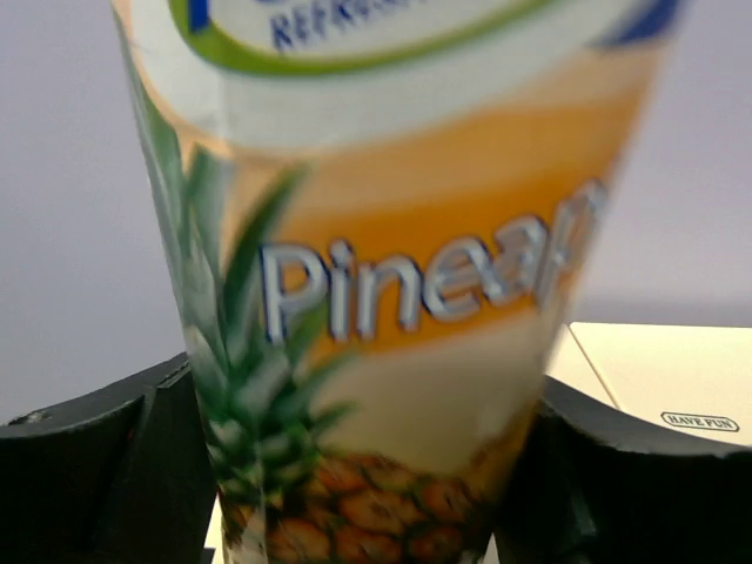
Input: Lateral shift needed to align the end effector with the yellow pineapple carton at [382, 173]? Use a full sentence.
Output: To line the gripper up with the yellow pineapple carton, it needs to move 7 millimetres right.
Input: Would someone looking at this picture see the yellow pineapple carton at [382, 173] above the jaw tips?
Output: Yes.
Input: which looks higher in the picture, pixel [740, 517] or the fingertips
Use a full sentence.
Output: The fingertips are higher in the picture.
